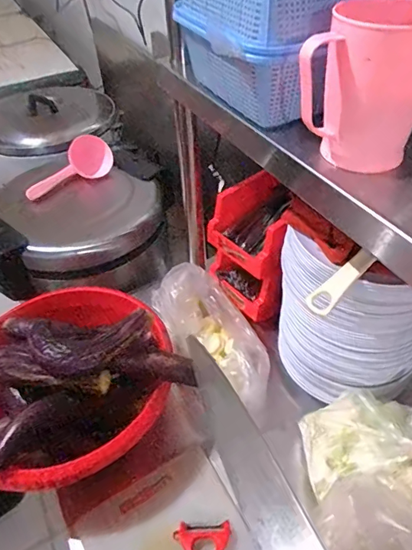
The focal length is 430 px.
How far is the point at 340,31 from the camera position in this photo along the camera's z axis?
1.080 feet

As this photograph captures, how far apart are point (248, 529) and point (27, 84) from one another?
205.1 cm

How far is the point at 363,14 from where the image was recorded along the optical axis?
1.087 feet

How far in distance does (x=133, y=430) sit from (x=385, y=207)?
418mm

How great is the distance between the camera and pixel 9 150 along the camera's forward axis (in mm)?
1525

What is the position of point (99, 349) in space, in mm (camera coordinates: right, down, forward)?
(-135, 93, 570)

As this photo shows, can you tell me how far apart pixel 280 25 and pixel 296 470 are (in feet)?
2.046

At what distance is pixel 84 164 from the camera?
3.334 feet

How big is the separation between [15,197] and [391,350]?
944 millimetres

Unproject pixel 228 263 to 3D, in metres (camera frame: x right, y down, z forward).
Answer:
(0.045, -0.023, 0.850)

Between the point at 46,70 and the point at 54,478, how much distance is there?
2.072 metres

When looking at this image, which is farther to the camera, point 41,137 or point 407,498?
point 41,137

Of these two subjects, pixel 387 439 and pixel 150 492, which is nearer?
pixel 387 439

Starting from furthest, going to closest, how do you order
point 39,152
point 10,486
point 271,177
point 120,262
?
point 39,152 → point 120,262 → point 271,177 → point 10,486

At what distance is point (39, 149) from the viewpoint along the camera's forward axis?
4.917 feet

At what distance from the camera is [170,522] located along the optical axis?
2.067ft

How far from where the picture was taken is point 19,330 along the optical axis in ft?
2.367

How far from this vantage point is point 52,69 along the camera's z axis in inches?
82.17

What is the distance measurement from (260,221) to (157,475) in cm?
46.0

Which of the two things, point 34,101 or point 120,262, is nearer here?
point 120,262

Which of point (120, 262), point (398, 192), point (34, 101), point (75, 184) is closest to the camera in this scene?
point (398, 192)

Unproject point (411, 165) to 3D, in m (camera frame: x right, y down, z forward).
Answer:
(0.206, -0.110, 0.422)

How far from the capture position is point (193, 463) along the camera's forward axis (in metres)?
0.658
